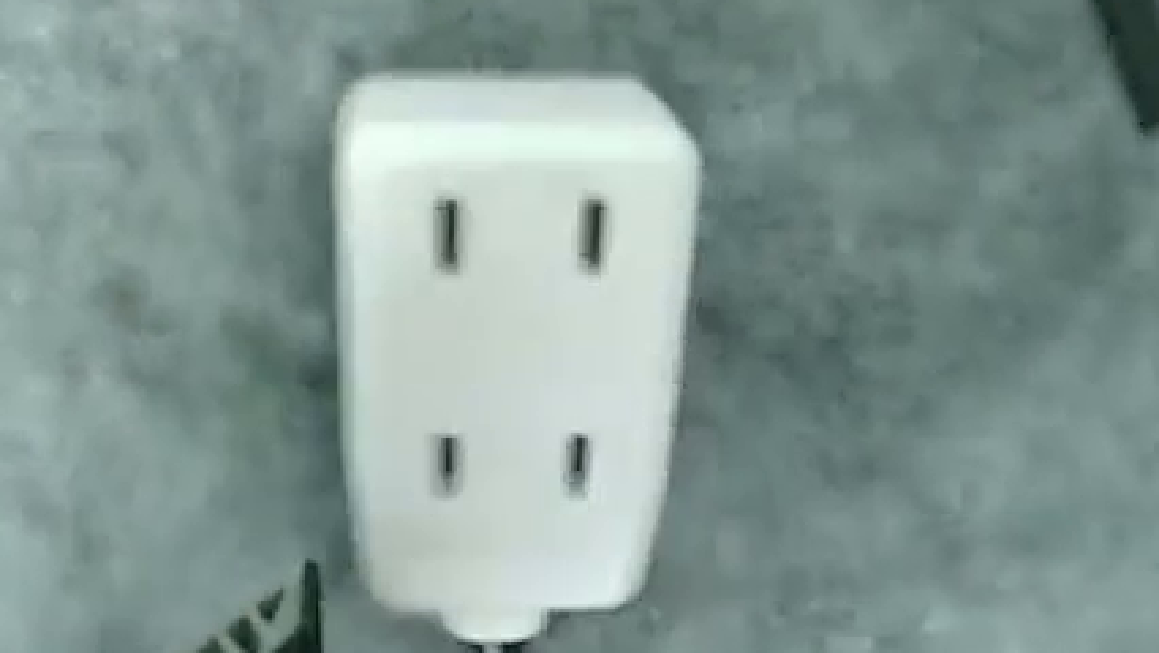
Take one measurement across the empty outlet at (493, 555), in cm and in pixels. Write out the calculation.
True size ≈ 2.8 cm
Opposite edges: (355, 555), (651, 555)
Apparent size = 651 - 355 = 296 px
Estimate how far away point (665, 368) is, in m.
0.104
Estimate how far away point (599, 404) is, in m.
0.105
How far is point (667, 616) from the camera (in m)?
0.134
